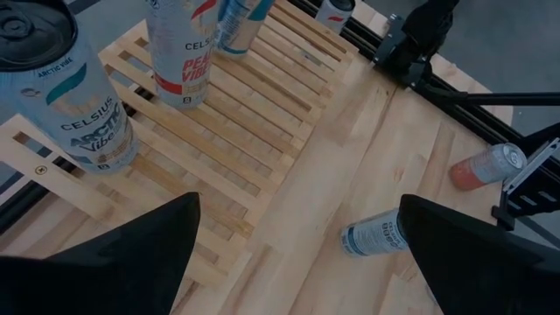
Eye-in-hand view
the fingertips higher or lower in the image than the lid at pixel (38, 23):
Lower
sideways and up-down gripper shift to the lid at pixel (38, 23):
Left 137 millimeters, then up 73 millimeters
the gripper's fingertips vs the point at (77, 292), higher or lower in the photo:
Higher
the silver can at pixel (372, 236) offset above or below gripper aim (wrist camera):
Down 186 millimeters
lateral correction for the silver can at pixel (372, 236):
Right
